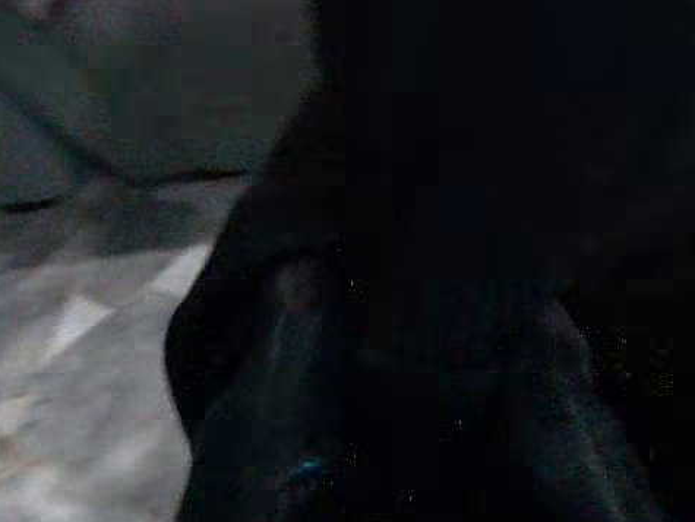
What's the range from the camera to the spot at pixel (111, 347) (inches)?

Roughly 36.9 in.

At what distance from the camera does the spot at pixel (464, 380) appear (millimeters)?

Roughly 62 mm.

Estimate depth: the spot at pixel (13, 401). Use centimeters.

Roughly 93.5 cm.

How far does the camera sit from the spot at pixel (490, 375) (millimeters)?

Roughly 62 mm.

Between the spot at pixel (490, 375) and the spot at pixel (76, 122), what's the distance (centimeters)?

Roughly 98.8 cm.

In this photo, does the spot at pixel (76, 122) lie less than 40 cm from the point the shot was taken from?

No.

